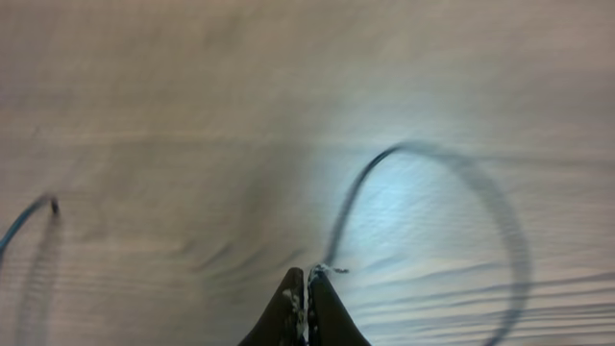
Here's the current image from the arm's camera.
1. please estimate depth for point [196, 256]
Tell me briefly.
Depth: 26.7cm.
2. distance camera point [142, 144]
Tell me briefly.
Roughly 27.6cm from the viewpoint.
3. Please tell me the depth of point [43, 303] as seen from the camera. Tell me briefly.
Close to 26.5cm.
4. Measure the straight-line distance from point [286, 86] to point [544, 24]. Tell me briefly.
23.9cm or so.
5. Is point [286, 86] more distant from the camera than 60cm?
no
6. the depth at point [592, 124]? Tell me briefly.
Its depth is about 27.1cm.
